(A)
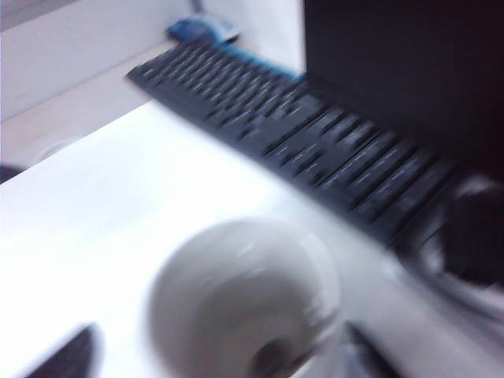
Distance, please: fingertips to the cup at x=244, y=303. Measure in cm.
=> roughly 10.6cm
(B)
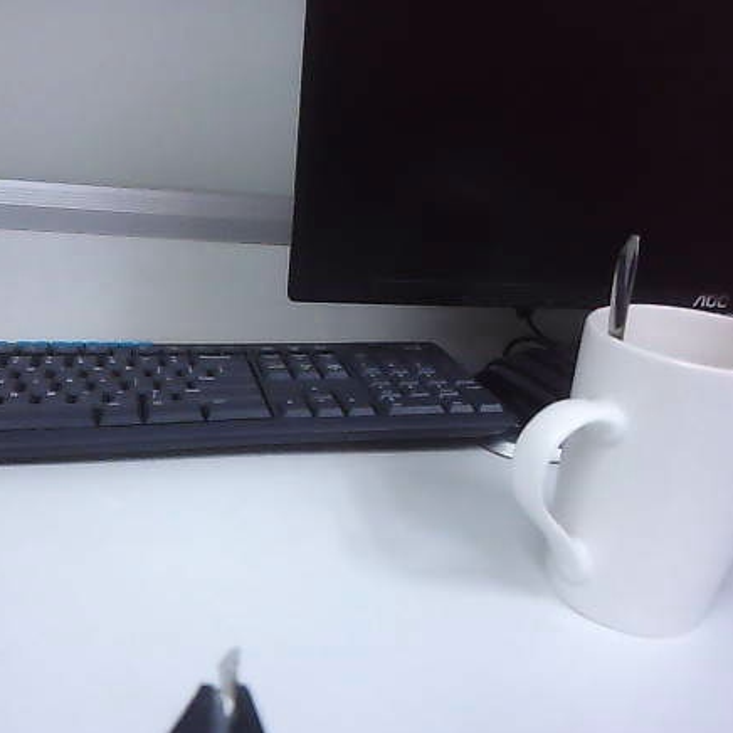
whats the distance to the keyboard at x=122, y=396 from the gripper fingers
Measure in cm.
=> Estimated at 35.8cm.
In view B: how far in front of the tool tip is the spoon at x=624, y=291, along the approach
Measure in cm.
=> 20.9cm from the fingertips.
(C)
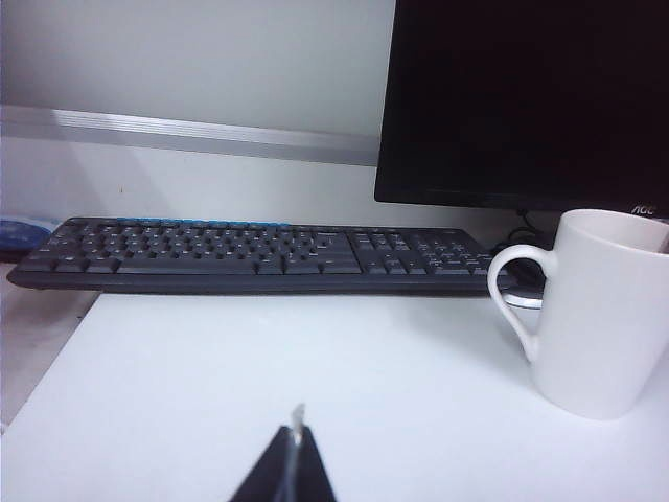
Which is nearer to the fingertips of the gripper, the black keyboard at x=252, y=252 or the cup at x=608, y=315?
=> The answer is the cup.
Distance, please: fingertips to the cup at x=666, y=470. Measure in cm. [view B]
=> approx 24.6cm
